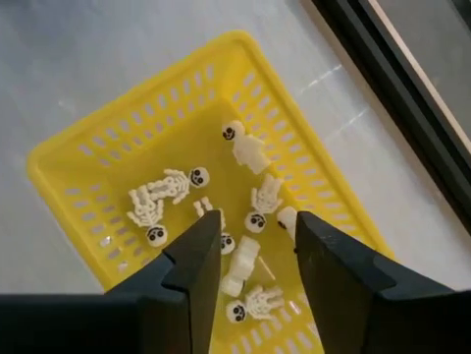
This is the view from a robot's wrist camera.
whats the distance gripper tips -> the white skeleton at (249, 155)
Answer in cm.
About 8.8 cm straight-line.
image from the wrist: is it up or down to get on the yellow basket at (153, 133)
Shift up, then it points at the yellow basket.
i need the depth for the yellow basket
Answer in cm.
17.8 cm.
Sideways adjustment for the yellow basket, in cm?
5.7 cm left, roughly.
